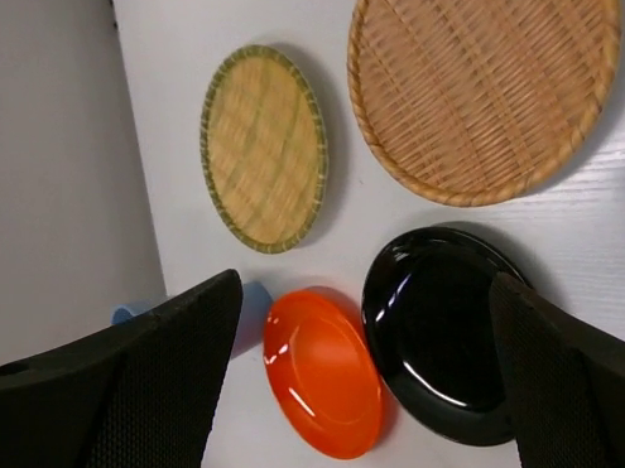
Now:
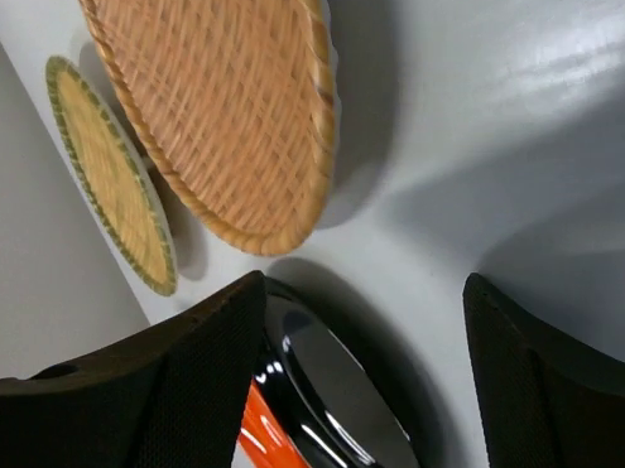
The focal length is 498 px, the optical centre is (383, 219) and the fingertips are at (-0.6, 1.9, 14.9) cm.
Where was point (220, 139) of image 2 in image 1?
[441, 128]
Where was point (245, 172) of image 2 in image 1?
[463, 151]
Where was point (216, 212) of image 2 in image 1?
[417, 176]
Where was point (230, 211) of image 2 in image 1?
[434, 176]
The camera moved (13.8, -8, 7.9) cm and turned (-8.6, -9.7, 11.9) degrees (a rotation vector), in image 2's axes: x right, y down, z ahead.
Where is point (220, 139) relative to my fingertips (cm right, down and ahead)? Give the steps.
Same point in image 1: (441, 128)
Lens distortion: small
Without the rotation = (441, 128) rotated by (8.6, 9.7, -11.9) degrees = (503, 24)
Disparity in x = 503 - 220 = 283 px
Pixels from centre = 503 - 383 = 120 px
Depth = (focal length * move right - pixels from centre * move ahead) / disparity = (498 * 13.8 - 120 * 7.9) / 283 = (6872.4 - 948) / 283 = 5924.4 / 283 = 20.9 cm
Right of the camera = (x - centre x) * depth / focal length = (220 - 383) * 20.9 / 498 = -6.8 cm
Down from the camera = (y - centre y) * depth / focal length = (139 - 219) * 20.9 / 498 = -3.4 cm
Offset = (right, down, depth) - fingertips = (-6.8, -3.4, 20.9) - (-0.6, 1.9, 14.9) = (-6.2, -5.3, 6.0) cm
If I closed now, would that point be between the fingertips? no
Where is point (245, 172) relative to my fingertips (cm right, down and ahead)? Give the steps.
Same point in image 1: (463, 151)
Lens distortion: small
Without the rotation = (463, 151) rotated by (8.6, 9.7, -11.9) degrees = (531, 43)
Disparity in x = 531 - 245 = 286 px
Pixels from centre = 531 - 383 = 148 px
Depth = (focal length * move right - pixels from centre * move ahead) / disparity = (498 * 13.8 - 148 * 7.9) / 286 = (6872.4 - 1169.2) / 286 = 5703.2 / 286 = 19.9 cm
Right of the camera = (x - centre x) * depth / focal length = (245 - 383) * 19.9 / 498 = -5.5 cm
Down from the camera = (y - centre y) * depth / focal length = (172 - 219) * 19.9 / 498 = -1.9 cm
Offset = (right, down, depth) - fingertips = (-5.5, -1.9, 19.9) - (-0.6, 1.9, 14.9) = (-4.9, -3.8, 5.0) cm
If I closed now, would that point be between the fingertips? no
